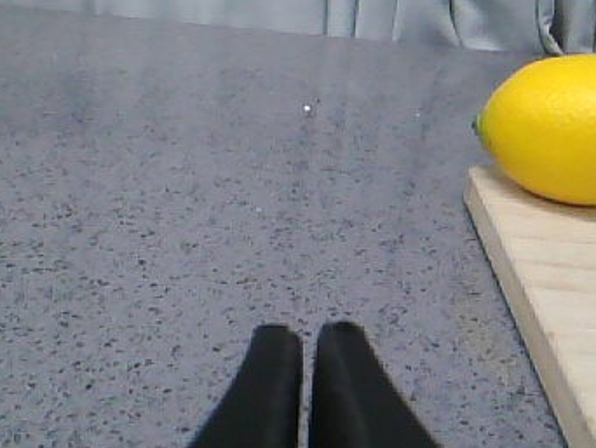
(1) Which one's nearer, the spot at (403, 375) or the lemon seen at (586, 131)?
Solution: the spot at (403, 375)
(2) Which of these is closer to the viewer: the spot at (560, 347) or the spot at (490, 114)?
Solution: the spot at (560, 347)
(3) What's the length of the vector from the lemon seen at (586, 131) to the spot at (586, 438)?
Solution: 14.7 cm
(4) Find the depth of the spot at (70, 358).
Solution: 28.5 cm
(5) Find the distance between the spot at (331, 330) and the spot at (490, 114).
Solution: 29.2 cm
